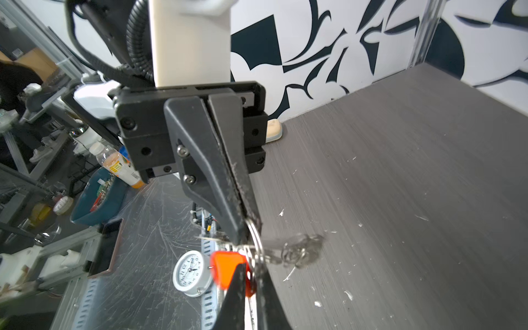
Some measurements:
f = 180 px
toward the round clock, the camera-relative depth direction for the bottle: closer
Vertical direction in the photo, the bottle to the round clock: down.
